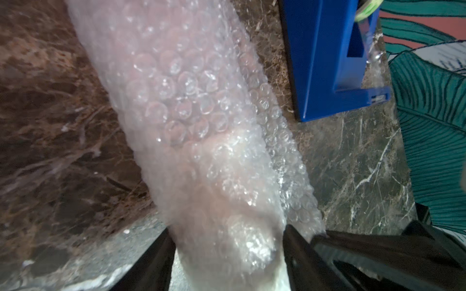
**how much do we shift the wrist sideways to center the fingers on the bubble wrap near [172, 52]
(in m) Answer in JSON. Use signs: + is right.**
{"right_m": -0.026}

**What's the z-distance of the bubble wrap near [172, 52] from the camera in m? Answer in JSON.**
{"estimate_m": 0.076}

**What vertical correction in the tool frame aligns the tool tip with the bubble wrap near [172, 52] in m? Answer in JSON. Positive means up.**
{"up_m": 0.088}

